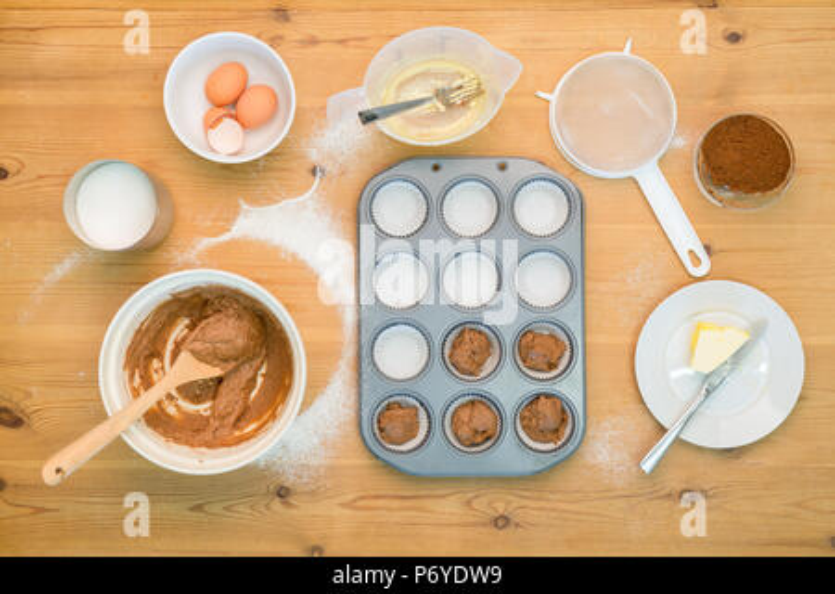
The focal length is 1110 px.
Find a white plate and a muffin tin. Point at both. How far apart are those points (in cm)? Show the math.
White plate: at (743, 387), depth: about 123.7 cm
Muffin tin: at (470, 303), depth: about 124.3 cm
Gap in the image plane: about 31.7 cm
Depth gap = 124.3 - 123.7 = 0.6 cm
Total distance = sqrt(gap in the image plane^2 + depth gap^2) = sqrt(31.7^2 + 0.6^2) = 31.7 cm
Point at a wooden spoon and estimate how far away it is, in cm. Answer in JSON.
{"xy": [125, 418], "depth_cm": 111.3}
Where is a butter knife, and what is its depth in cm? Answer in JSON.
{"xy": [702, 396], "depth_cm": 121.4}
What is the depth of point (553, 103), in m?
1.25
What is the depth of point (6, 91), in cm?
125.9
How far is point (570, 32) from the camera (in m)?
1.25
